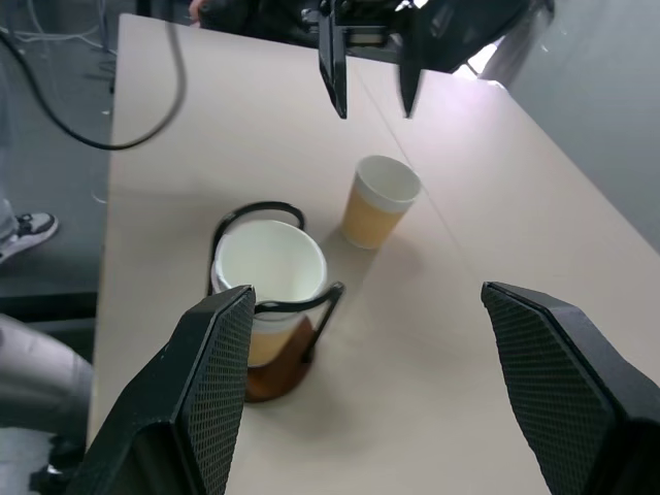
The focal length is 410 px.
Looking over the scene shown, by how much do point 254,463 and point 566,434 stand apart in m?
0.26

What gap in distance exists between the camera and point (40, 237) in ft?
3.81

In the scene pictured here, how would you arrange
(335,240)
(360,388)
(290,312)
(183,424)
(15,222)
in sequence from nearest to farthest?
(183,424)
(290,312)
(360,388)
(335,240)
(15,222)

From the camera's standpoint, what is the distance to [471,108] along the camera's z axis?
2.673 feet

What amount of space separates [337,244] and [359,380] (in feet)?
0.51

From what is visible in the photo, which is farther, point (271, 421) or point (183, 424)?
point (271, 421)

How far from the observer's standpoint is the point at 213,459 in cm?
7.0

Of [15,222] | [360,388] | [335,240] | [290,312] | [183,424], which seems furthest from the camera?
[15,222]

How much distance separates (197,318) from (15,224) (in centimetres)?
129.6

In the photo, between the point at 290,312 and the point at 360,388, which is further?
the point at 360,388

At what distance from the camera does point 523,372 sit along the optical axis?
0.278 ft

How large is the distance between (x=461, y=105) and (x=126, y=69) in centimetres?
60.5

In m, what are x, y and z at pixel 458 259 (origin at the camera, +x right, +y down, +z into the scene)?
(0.164, 0.014, 0.499)

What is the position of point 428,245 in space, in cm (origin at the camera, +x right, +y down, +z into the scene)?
(12.6, -0.2, 49.7)

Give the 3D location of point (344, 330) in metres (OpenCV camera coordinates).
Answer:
(0.019, 0.077, 0.380)

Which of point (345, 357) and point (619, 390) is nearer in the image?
point (619, 390)

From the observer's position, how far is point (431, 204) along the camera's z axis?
0.55m

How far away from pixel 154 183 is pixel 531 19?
3.862 ft

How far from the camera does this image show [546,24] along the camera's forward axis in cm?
112.6

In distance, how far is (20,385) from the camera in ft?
1.41

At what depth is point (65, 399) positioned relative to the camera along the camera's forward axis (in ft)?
1.55

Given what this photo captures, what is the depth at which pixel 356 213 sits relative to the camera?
16.63 inches

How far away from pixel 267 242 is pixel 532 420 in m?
0.22
